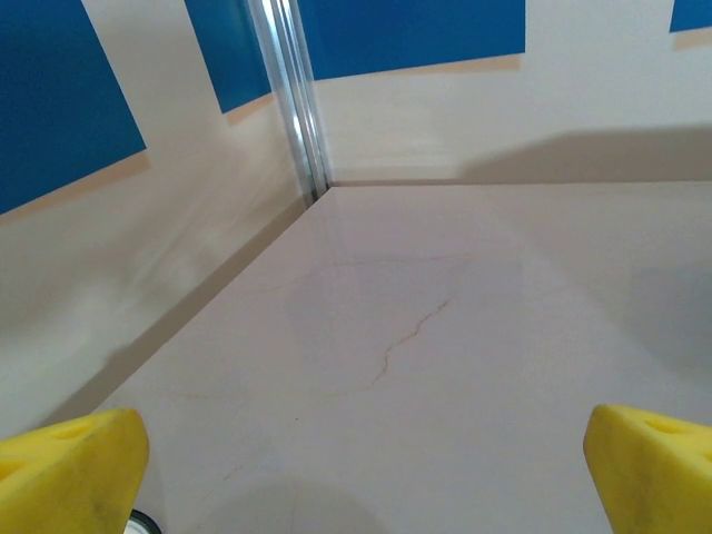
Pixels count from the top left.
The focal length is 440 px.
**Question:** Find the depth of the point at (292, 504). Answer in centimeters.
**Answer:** 21.1 cm.

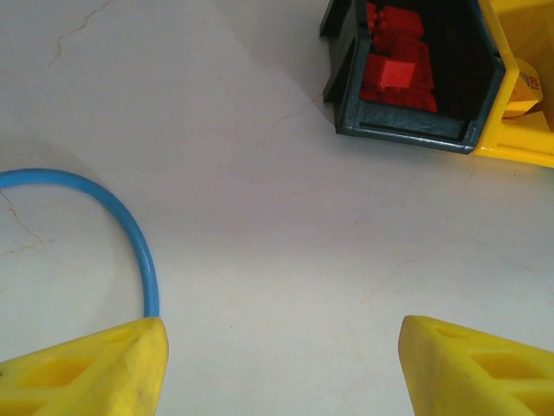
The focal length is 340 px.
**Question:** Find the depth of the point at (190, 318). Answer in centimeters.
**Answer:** 20.5 cm.

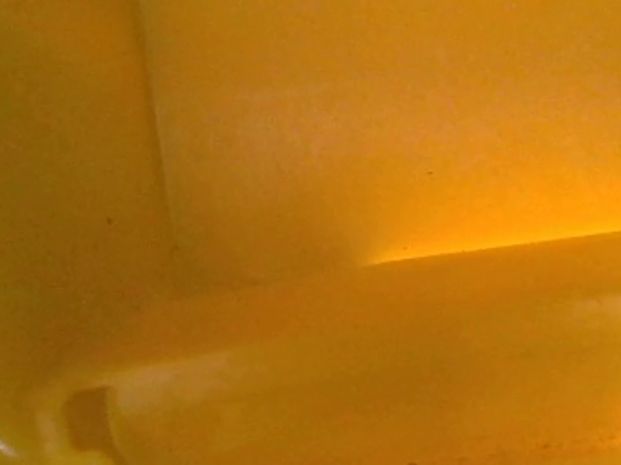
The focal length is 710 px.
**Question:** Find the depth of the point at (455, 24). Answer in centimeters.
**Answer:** 9.9 cm.

